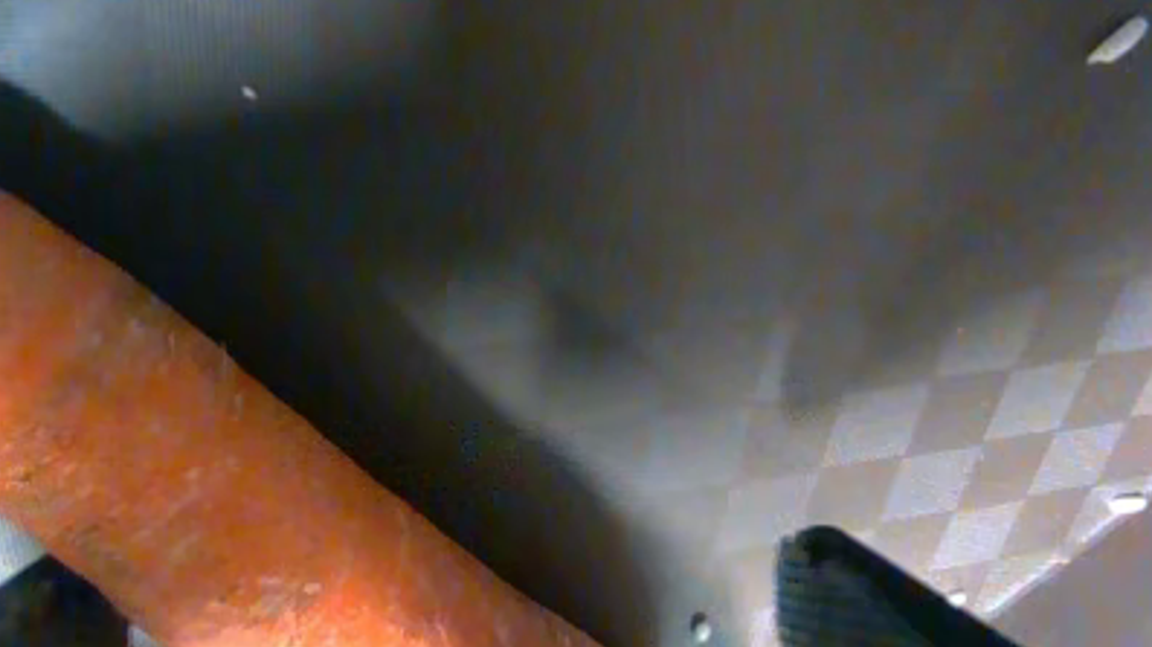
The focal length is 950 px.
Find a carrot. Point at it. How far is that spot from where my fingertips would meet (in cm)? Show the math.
Where the fingertips would meet: pixel (445, 582), depth ≈ 9.5 cm
Carrot: pixel (340, 622), depth ≈ 7.9 cm
Ahead = object depth - fingertip depth = 7.9 - 9.5 = -1.6 cm
Right of the fingertips ≈ -0.9 cm
Down from the fingertips ≈ -0.2 cm
Total distance = √(ahead² + right² + down²) = √((-1.6)² + (-0.9)² + (-0.2)²) = 1.8 cm
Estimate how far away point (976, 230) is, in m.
0.11
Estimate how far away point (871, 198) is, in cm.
10.0
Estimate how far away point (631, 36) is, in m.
0.08
